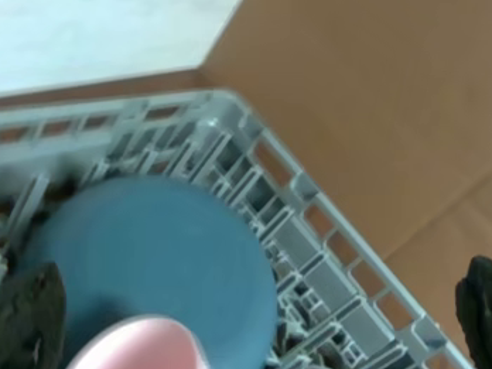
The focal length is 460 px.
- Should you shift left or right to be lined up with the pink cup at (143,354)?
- left
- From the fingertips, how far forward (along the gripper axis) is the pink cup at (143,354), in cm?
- 10.7 cm
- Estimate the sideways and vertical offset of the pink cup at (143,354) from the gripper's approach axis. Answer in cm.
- left 6.2 cm, then down 14.7 cm
